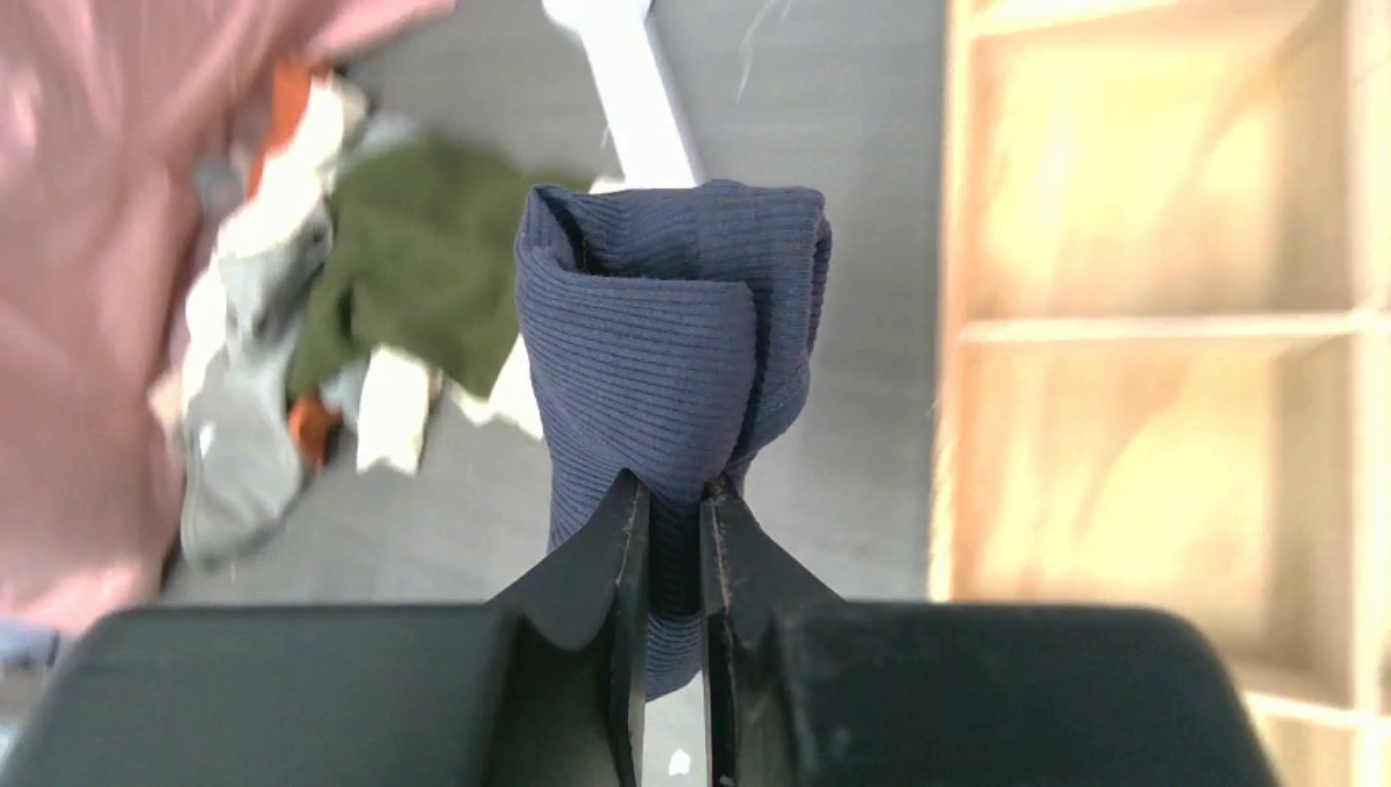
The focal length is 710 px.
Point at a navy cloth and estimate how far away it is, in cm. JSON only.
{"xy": [702, 351], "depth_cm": 11.7}
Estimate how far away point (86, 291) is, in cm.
43.3
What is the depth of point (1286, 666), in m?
0.225
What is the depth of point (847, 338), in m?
0.312
